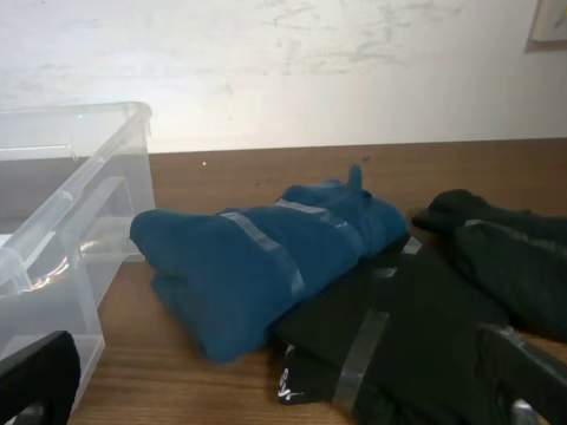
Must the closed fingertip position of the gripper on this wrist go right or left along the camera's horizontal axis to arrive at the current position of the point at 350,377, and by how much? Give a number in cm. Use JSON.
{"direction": "right", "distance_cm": 4.4}

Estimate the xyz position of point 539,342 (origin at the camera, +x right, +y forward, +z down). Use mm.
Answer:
(182, 282, 93)

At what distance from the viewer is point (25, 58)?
1.781ft

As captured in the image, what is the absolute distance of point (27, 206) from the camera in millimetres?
401

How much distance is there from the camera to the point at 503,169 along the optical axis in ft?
1.725

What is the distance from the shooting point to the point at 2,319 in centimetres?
20.1

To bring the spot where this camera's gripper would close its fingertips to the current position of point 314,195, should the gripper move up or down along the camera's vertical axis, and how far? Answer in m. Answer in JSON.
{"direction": "up", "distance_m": 0.050}

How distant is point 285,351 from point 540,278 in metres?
0.187

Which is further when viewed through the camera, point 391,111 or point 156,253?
point 391,111

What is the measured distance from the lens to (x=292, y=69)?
1.808 ft

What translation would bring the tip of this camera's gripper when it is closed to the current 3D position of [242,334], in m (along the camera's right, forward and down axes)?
(-0.020, 0.151, 0.044)

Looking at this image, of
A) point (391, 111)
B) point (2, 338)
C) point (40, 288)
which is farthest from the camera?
point (391, 111)

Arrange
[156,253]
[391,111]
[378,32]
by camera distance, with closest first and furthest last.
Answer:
[156,253] < [378,32] < [391,111]

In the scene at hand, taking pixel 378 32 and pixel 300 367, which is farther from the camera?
pixel 378 32

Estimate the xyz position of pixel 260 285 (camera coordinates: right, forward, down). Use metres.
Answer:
(-0.016, 0.255, 0.048)

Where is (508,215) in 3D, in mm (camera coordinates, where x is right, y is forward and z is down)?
(202, 357, 3)

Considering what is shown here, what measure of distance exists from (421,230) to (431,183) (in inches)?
5.39

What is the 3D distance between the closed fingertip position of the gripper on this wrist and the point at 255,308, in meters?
0.157

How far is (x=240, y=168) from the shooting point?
56.0 centimetres

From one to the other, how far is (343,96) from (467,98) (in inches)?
7.08

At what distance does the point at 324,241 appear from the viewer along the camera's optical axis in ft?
0.942

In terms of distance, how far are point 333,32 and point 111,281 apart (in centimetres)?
42.3

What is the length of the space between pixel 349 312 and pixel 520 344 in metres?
0.172

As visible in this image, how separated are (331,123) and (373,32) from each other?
13.8 centimetres

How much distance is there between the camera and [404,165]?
1.783 feet

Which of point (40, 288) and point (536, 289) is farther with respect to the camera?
point (536, 289)

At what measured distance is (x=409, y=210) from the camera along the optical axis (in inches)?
17.62
